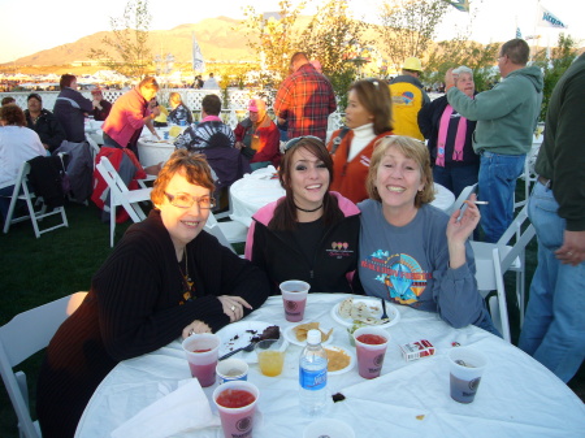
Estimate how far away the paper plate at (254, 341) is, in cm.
158.3
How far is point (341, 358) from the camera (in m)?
1.413
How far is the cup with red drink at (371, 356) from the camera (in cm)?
131.8
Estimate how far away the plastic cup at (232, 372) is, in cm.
123.2
